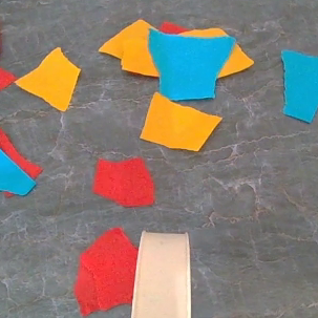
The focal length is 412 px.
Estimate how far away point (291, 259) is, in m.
0.267
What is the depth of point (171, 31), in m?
0.357
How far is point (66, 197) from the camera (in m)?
0.296
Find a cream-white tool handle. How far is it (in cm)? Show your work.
Position in the image: (162, 294)
Edge pixels: (132, 299), (190, 304)
Size in the image = sqrt((190 - 132)^2 + (304 - 299)^2) = 58 px
Actual size: about 2.3 cm
Distance from the camera = focal length * actual size / size in the image = 412 * 2.3 / 58 = 16.3 cm
